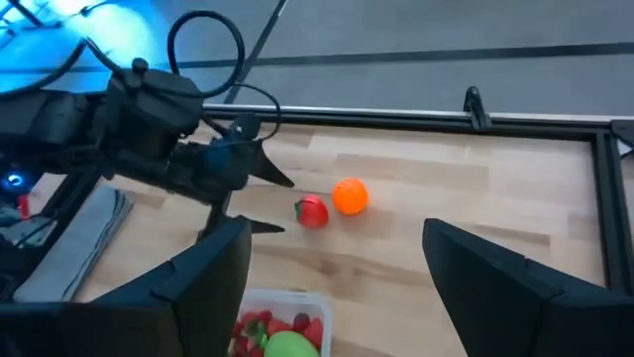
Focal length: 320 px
[request] If the gripper's fingertips can travel only 60 centimeters, is the red fruit at (302, 320) out of reach?
(A) Yes (B) No
[reply] B
[request] If the gripper moves 12 centimeters straight forward, do its fingertips overshoot the position level with the berry at (278, 326)?
(A) No (B) Yes
[reply] A
[request] Does shifting the berry at (278, 326) leftward increase its distance from the gripper?
(A) Yes (B) No
[reply] A
